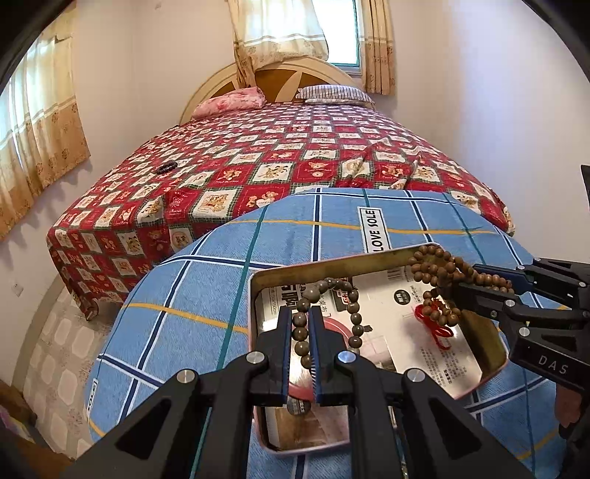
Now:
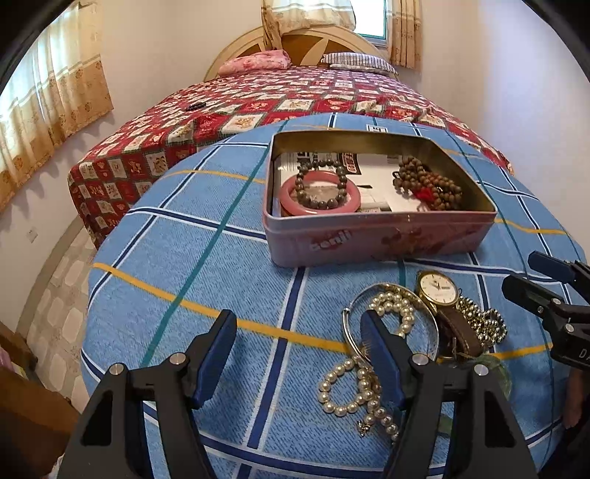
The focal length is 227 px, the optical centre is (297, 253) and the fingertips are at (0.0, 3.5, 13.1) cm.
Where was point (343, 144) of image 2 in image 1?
[335, 270]
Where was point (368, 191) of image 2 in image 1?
[368, 337]
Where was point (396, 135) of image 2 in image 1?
[398, 247]
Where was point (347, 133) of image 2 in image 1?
[339, 261]
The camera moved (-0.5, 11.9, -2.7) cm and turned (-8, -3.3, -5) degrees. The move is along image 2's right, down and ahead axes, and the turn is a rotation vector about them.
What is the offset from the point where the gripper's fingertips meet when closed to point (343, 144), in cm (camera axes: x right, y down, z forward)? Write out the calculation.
Match in image 1: (335, 270)
Lens distortion: too large to triangulate
Depth ≈ 24.2 cm
Right of the camera ≈ 5.4 cm
Down from the camera ≈ -12.8 cm
Offset = (right, down, depth) - fingertips = (5.4, -12.8, 24.2) - (0.0, 3.5, 13.1) = (5.4, -16.3, 11.1) cm
If I closed now, would that point be between the fingertips? no
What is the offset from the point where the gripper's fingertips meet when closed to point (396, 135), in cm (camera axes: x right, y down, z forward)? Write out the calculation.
Match in image 1: (398, 247)
Lens distortion: too large to triangulate
Depth ≈ 22.6 cm
Right of the camera ≈ 11.9 cm
Down from the camera ≈ -14.2 cm
Offset = (right, down, depth) - fingertips = (11.9, -14.2, 22.6) - (0.0, 3.5, 13.1) = (11.9, -17.7, 9.5) cm
If I closed now, would that point be between the fingertips? no
